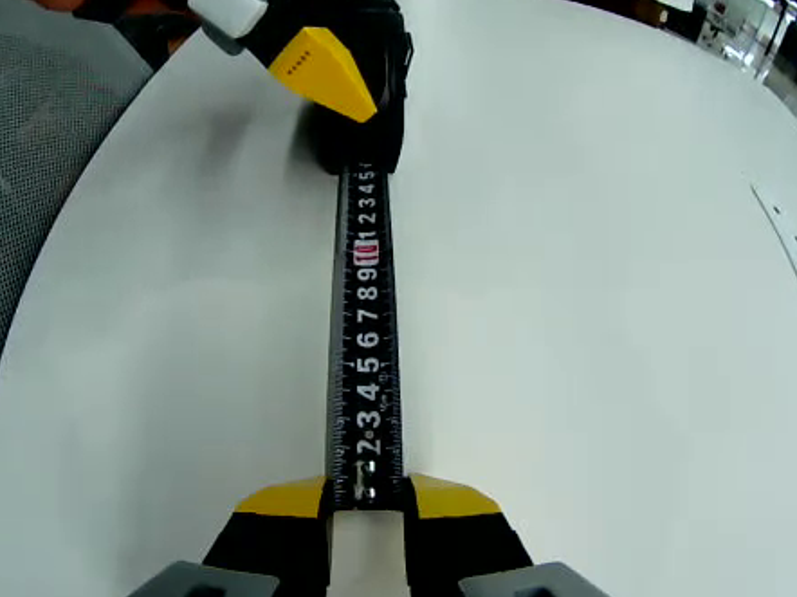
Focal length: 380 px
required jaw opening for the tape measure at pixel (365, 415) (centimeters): 2.4
